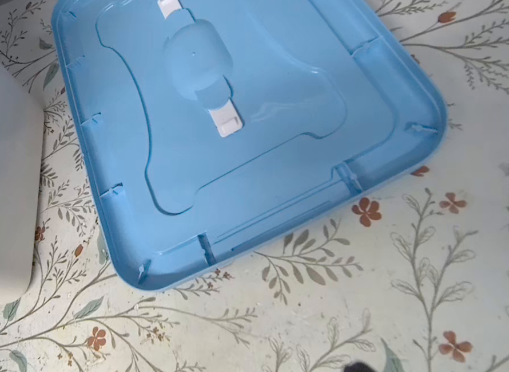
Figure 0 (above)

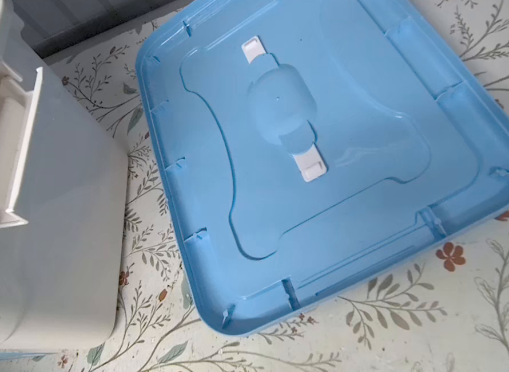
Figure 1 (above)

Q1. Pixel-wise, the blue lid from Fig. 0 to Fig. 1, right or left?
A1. Right

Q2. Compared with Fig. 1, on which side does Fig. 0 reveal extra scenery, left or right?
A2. Right

